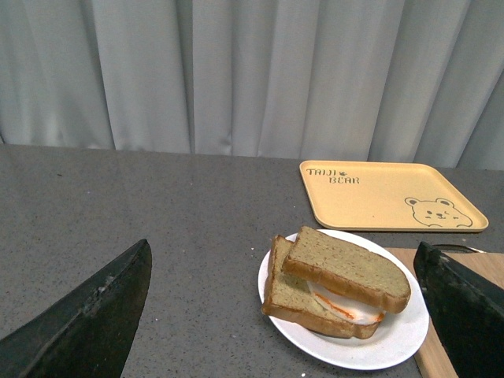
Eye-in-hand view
> What's the range from the camera to the plate located at (386, 346)?
13.2 inches
> The plate located at (386, 346): lateral and vertical shift needed to align the TCP?
right: 5.3 inches, down: 9.5 inches
